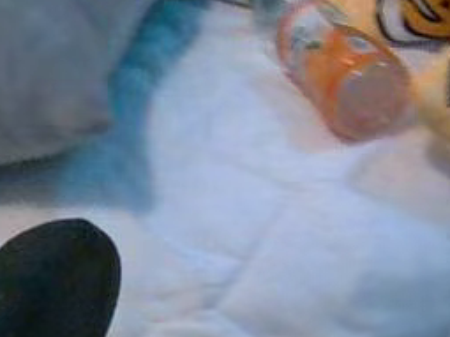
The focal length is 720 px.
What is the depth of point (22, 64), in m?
0.37
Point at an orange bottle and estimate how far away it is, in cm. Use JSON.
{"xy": [332, 62], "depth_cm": 42.8}
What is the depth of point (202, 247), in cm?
39.1
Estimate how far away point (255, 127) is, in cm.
45.7
